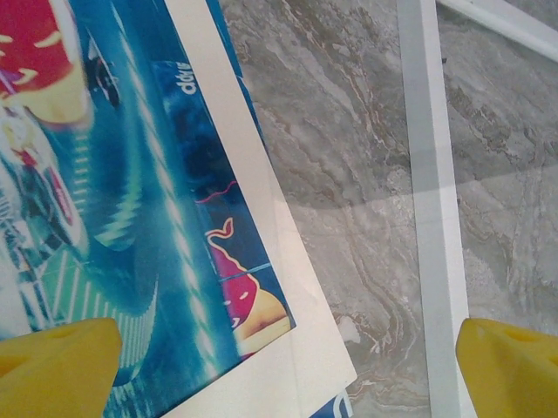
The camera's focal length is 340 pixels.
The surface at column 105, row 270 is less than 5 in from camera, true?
No.
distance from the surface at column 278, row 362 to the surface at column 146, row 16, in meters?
0.207 m.
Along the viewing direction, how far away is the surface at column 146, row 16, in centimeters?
18.8 cm.
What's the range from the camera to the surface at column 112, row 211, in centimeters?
16.5 cm.
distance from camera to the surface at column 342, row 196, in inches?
9.3 in.
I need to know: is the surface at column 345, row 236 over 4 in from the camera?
Yes.
